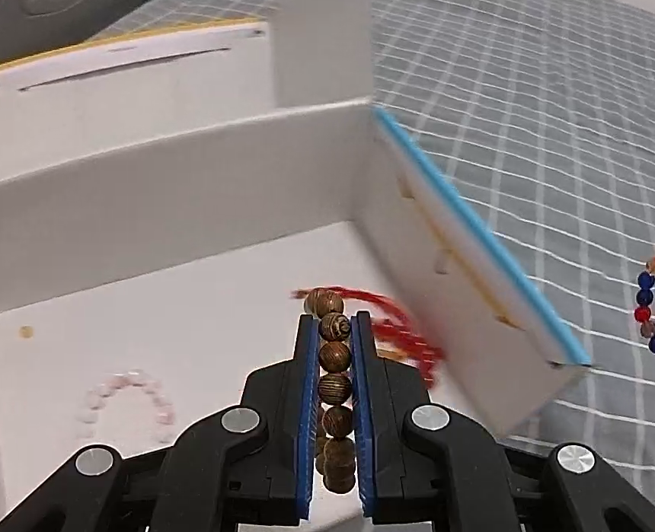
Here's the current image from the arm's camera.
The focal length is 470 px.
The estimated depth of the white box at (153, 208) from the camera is 306 mm.
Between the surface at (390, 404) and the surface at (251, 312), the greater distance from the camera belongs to the surface at (251, 312).
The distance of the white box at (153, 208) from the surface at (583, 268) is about 376 mm.
